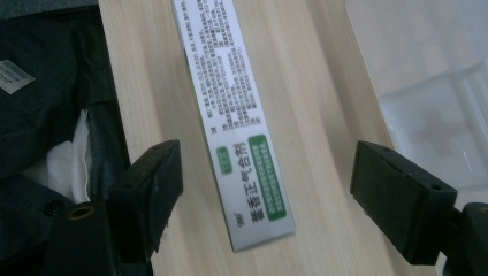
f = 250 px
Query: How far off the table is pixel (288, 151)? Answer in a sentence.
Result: Its height is 0.0 cm.
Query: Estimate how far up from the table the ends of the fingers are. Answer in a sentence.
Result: The drop is 8.7 cm.
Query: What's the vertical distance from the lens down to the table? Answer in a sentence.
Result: It's 19.8 cm up.
